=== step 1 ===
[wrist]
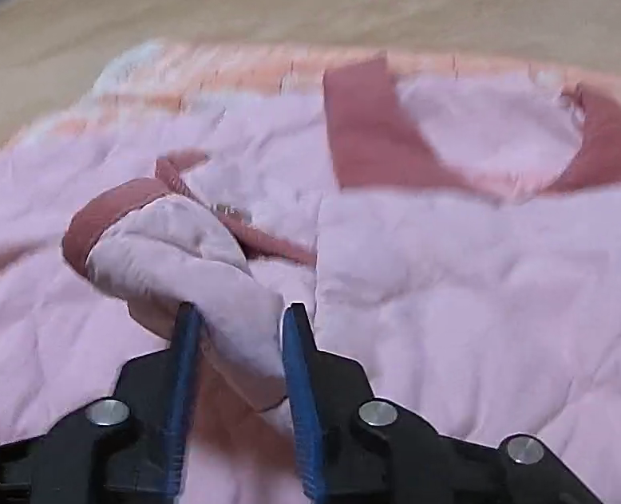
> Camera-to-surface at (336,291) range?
21.5 cm
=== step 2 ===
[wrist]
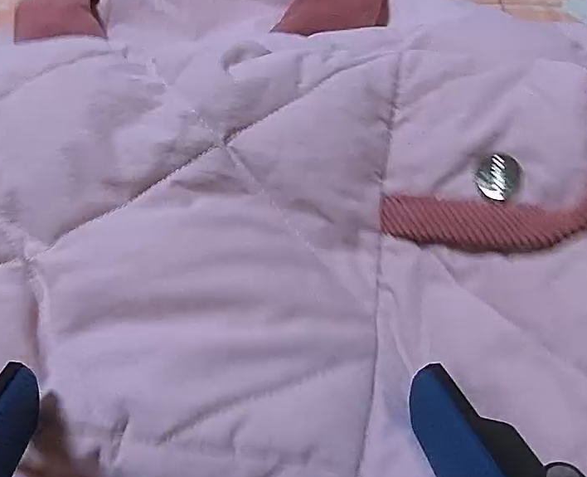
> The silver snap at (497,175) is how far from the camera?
13.0 cm
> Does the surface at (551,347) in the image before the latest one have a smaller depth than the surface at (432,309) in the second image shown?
nope
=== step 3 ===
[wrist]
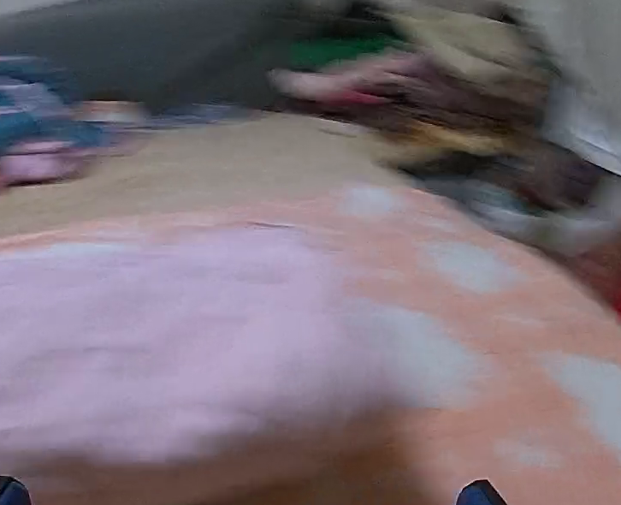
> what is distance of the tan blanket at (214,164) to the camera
115.4 cm
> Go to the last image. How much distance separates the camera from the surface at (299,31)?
189.7 cm
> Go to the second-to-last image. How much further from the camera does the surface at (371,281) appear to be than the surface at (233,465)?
2.1 cm
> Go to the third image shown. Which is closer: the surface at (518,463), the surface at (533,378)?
the surface at (518,463)
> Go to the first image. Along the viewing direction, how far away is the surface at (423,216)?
24.4 cm
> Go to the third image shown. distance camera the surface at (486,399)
35.8 cm
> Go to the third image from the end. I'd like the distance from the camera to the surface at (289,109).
33.9 cm
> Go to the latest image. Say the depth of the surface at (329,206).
80.7 cm
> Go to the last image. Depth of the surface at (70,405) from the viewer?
23.5 cm
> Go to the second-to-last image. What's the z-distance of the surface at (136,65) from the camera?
16.2 cm
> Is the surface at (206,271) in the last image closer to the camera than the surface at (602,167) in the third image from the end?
nope
